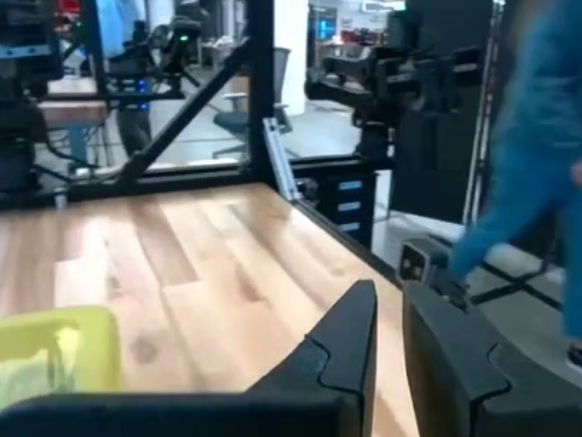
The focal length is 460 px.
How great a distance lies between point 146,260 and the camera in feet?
1.82

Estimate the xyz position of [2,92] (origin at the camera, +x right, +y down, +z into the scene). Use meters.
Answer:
(-0.355, -0.157, 0.625)

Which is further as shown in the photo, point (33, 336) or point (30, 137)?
point (30, 137)

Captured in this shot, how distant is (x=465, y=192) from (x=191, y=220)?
96.61 inches

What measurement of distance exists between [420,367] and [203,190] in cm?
73.2

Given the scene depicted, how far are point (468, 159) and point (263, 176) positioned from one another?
7.278ft

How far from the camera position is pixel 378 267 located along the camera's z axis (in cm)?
53.7

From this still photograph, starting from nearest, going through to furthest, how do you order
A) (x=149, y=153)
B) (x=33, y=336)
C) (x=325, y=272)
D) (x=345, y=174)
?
(x=33, y=336)
(x=325, y=272)
(x=149, y=153)
(x=345, y=174)

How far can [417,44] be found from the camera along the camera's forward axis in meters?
0.81

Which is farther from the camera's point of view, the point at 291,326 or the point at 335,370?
the point at 291,326

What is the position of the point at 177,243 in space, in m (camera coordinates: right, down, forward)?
(-0.139, 0.032, 0.602)

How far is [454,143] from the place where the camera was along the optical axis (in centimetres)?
274.8

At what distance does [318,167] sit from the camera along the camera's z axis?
2.837 ft

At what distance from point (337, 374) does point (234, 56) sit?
74.1cm

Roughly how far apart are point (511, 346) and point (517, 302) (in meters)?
2.35

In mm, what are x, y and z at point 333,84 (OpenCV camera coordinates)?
(91, -280, 973)

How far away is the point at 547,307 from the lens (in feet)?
6.82

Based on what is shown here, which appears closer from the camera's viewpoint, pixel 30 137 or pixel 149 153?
pixel 30 137

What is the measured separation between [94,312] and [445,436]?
0.32m

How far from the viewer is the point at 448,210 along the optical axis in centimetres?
291.5

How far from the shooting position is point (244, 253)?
22.69 inches

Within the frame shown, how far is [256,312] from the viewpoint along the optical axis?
45.3cm

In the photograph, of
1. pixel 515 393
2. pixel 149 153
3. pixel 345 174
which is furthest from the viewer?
pixel 345 174
